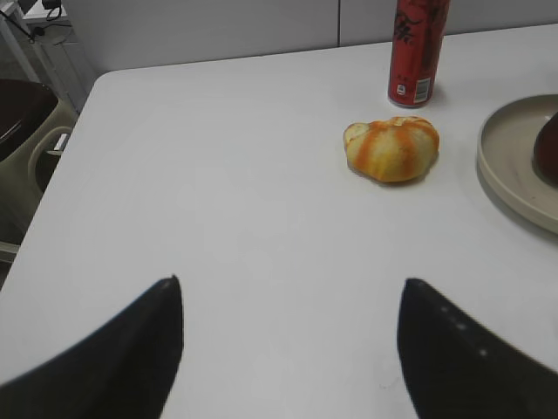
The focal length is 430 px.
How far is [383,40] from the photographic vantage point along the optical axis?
0.661m

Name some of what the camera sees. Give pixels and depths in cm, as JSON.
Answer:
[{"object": "apple", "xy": [549, 148], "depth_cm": 41.5}]

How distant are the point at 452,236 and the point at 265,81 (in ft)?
1.127

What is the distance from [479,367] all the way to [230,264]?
33.7cm

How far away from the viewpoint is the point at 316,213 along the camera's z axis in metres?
0.435

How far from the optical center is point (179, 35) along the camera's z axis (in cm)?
63.4

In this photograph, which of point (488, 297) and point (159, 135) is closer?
point (488, 297)

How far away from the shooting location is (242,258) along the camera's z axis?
0.405 metres

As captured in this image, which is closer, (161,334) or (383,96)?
(161,334)

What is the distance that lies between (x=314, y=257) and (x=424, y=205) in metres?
0.125

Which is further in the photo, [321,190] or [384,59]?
[384,59]

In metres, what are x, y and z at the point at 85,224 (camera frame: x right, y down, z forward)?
(-0.203, 0.031, 0.454)

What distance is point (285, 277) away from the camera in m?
0.386

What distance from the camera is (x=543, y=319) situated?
33.8 centimetres

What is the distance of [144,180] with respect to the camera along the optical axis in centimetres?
49.4

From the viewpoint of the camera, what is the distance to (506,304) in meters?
0.349

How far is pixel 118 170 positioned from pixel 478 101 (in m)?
0.446

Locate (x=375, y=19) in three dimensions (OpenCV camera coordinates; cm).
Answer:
(14.2, -25.9, 63.7)
